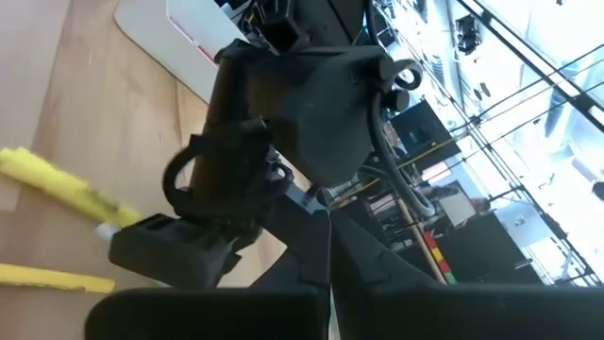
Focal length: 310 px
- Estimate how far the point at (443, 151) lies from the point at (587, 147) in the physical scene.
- Roughly 1.36 meters.
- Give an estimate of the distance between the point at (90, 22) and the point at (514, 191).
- Approximately 3.93 meters.
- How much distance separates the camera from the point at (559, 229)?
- The point at (559, 229) sits about 3.00 meters away.
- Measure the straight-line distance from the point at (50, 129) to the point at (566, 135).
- Close to 4.24 meters.
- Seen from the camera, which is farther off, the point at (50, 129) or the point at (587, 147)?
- The farther one is the point at (587, 147).
